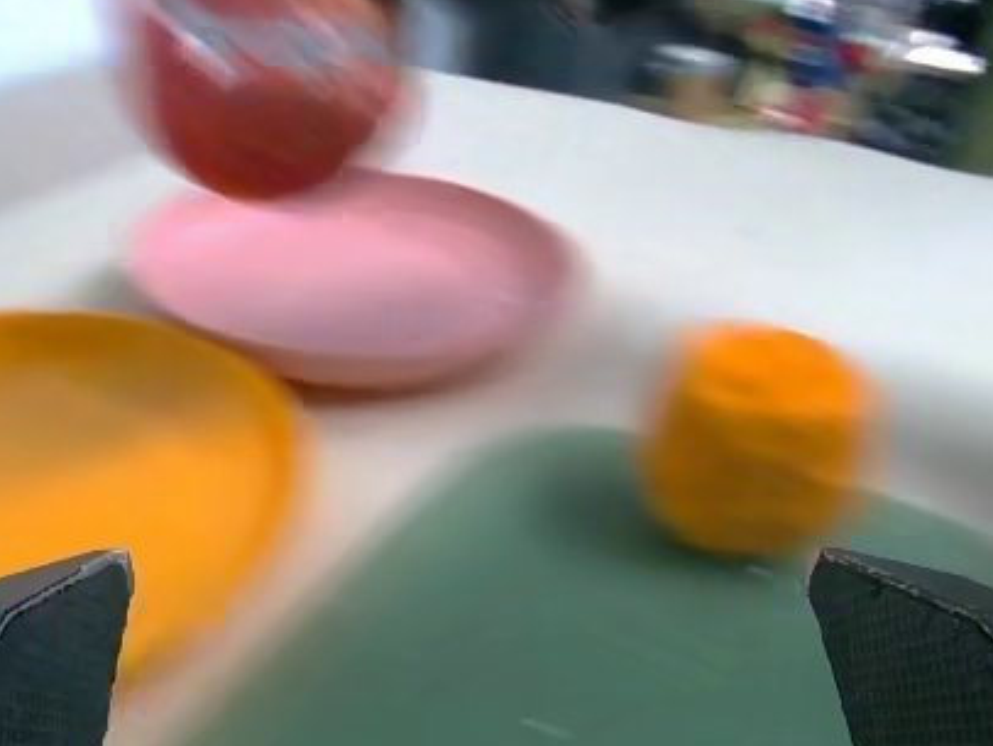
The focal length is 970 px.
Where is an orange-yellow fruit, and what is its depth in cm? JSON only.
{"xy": [759, 448], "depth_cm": 25.1}
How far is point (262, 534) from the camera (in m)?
0.273
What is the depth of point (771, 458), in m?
0.251
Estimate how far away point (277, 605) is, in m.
0.267
